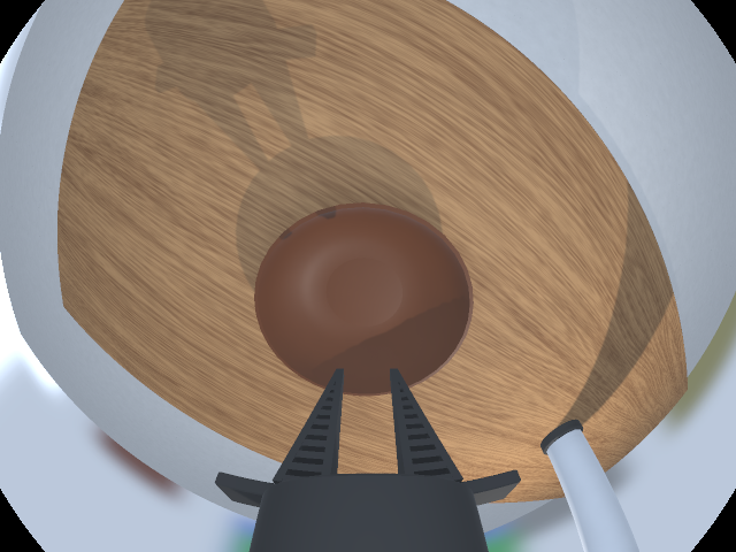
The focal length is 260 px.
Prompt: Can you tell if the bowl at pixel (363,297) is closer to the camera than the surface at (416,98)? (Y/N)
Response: N.

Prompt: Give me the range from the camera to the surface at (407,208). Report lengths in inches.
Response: 8.1

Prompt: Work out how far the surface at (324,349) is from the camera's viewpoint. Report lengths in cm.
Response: 24.1

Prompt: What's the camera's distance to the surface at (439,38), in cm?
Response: 14.9

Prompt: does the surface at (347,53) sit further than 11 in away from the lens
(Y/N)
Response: N.

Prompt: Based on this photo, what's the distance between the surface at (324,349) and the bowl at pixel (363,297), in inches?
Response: 2.5

